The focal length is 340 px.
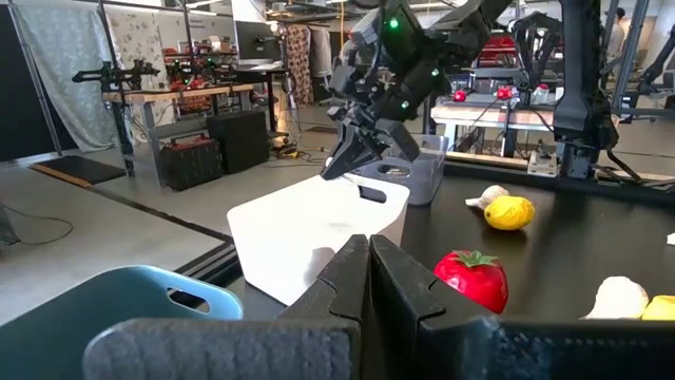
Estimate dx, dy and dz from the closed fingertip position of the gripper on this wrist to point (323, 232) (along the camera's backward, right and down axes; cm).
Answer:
(-35.8, -3.3, 3.6)

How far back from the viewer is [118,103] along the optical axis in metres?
3.407

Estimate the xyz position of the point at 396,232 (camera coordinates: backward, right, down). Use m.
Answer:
(-0.394, 0.065, 0.046)

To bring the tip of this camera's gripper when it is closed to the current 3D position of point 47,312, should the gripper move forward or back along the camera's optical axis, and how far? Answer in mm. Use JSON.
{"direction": "forward", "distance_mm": 138}

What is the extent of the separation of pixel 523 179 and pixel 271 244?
54.6 centimetres

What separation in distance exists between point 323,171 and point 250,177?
10.312 feet

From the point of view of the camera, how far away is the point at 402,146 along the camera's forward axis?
0.389 meters

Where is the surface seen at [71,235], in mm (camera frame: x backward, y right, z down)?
(-2389, -1900, 306)

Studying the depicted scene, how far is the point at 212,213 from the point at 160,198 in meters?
0.663

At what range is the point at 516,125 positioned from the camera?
5.260 ft

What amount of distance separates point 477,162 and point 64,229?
2.905 metres

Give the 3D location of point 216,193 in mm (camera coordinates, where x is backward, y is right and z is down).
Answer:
(-3101, -1118, 9)

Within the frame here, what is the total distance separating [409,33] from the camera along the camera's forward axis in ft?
1.391

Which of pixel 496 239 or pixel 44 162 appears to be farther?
pixel 44 162

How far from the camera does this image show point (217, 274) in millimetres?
399

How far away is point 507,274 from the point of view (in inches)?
15.57

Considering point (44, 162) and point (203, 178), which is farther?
point (44, 162)

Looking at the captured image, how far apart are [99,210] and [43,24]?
2359 millimetres

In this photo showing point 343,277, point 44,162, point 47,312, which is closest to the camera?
point 343,277

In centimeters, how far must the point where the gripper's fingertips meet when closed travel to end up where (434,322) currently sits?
5.4

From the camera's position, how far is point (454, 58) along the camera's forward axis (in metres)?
0.455

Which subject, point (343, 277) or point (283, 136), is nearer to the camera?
point (343, 277)

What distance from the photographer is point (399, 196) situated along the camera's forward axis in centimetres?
43.2

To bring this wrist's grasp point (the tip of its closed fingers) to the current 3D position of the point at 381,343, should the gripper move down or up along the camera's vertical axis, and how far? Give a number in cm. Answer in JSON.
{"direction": "down", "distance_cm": 1.8}

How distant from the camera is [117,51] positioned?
358.0cm

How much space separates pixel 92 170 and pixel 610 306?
178.88 inches

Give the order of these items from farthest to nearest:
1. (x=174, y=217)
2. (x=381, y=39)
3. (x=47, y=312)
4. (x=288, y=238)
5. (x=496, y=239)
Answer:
(x=174, y=217)
(x=496, y=239)
(x=381, y=39)
(x=288, y=238)
(x=47, y=312)
